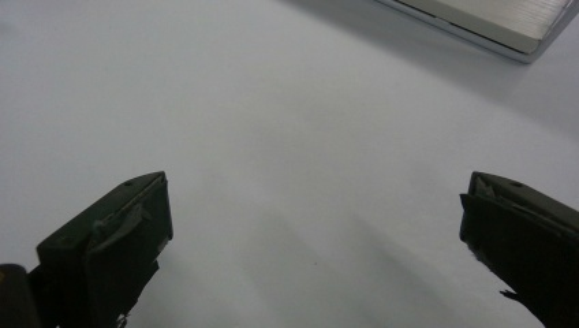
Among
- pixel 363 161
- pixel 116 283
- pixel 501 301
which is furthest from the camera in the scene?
pixel 363 161

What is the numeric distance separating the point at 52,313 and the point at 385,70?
0.183 m

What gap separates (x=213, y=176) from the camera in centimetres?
14.5

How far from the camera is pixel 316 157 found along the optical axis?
0.488 ft

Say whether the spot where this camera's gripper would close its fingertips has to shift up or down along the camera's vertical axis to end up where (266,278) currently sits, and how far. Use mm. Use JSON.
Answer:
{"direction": "down", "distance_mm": 38}

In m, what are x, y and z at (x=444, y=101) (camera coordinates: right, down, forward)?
(0.088, -0.035, 0.165)

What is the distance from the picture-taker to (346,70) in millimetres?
180

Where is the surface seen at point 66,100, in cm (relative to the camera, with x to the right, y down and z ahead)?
(-13.1, -3.8, 17.4)

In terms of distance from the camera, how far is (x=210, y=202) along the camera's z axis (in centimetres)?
13.8

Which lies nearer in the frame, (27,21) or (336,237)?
(336,237)

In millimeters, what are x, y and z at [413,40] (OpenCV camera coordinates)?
(82, -82, 194)

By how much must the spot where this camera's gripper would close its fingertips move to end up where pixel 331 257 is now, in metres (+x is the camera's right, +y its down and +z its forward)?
(0.009, 0.030, 0.011)

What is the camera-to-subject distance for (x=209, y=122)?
0.162 meters

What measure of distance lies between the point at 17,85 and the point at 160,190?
17.4 cm

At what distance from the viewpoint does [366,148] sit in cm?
15.1

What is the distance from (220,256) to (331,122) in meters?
0.088

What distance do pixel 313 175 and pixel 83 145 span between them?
0.122m

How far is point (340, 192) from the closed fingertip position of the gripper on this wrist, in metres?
0.031

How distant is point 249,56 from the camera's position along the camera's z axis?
0.620 feet

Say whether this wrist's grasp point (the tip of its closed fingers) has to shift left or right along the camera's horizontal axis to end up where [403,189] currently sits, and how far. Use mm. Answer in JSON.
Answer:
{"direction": "right", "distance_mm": 45}

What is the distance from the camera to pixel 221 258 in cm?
12.4

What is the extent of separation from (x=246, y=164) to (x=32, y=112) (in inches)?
5.20

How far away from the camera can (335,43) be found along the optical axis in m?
0.194

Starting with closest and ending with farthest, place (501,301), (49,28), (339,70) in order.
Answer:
(501,301) < (339,70) < (49,28)

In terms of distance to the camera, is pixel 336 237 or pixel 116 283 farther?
pixel 336 237

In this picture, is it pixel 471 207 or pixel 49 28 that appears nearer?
pixel 471 207

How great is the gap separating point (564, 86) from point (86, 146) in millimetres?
268
